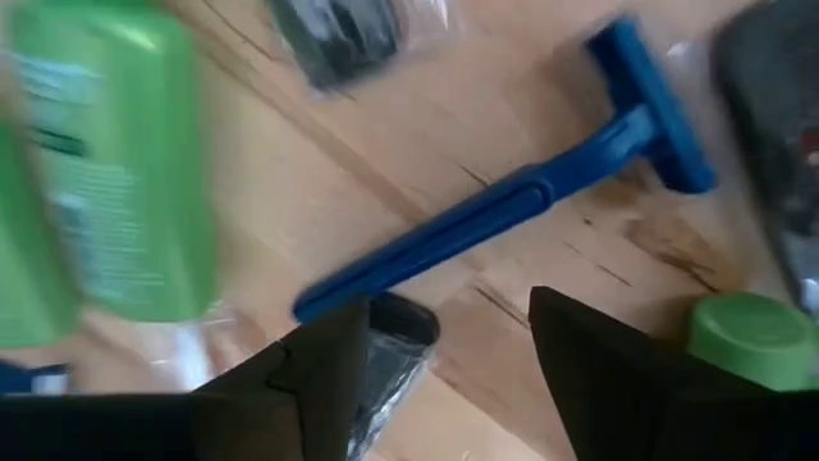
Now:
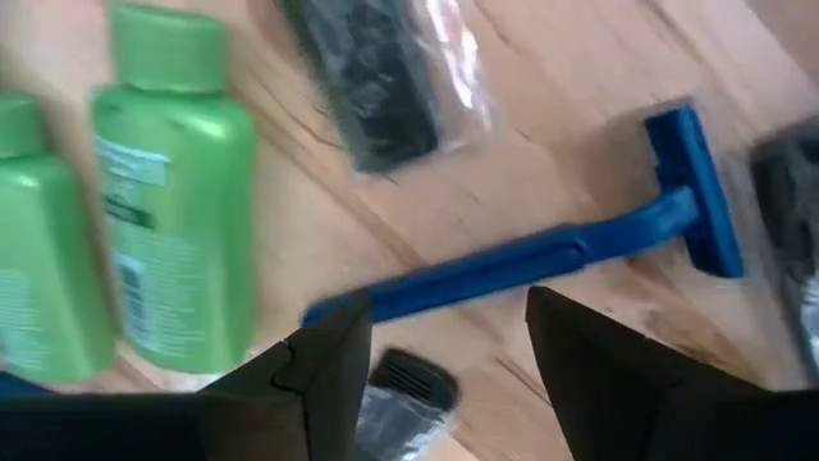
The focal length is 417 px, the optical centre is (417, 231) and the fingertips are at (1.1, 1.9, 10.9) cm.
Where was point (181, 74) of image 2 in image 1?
out of view
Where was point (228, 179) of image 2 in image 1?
[166, 98]
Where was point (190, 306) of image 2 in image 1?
[141, 246]
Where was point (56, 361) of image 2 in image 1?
[10, 325]
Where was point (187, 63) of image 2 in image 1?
out of view
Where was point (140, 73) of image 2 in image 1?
out of view
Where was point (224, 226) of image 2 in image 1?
[168, 151]
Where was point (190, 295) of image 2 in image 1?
[139, 232]
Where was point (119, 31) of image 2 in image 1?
out of view
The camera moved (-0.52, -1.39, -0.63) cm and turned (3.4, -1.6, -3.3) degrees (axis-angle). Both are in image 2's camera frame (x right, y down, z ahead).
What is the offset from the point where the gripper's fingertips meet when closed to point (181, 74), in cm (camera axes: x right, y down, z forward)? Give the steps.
Same point in image 1: out of view, so can't triangulate
Depth: about 9.2 cm
Right of the camera = (x - centre x) * depth / focal length = (181 - 417) * 9.2 / 417 = -5.2 cm
Down from the camera = (y - centre y) * depth / focal length = (74 - 231) * 9.2 / 417 = -3.5 cm
Offset = (right, down, depth) - fingertips = (-5.2, -3.5, 9.2) - (1.1, 1.9, 10.9) = (-6.3, -5.4, -1.7) cm
Between the fingers? no
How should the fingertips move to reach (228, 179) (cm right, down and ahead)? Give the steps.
Same point in image 1: (166, 98)
Lens distortion: small
With the camera's turn undone = (166, 98) rotated by (-3.4, 1.6, 3.3) degrees = (193, 113)
Shift in y = 113 - 179 = -66 px
Pixels from centre = 113 - 231 = -118 px
Depth = (focal length * move down - pixels from centre * move ahead) / shift = (417 * (-1.39) - (-118) * (-0.63)) / (-66) = (-579.63 - 74.34) / (-66) = -653.97 / (-66) = 9.9 cm
Right of the camera = (x - centre x) * depth / focal length = (228 - 417) * 9.9 / 417 = -4.5 cm
Down from the camera = (y - centre y) * depth / focal length = (179 - 231) * 9.9 / 417 = -1.2 cm
Offset = (right, down, depth) - fingertips = (-4.5, -1.2, 9.9) - (1.1, 1.9, 10.9) = (-5.6, -3.1, -1.0) cm
Between the fingers? no
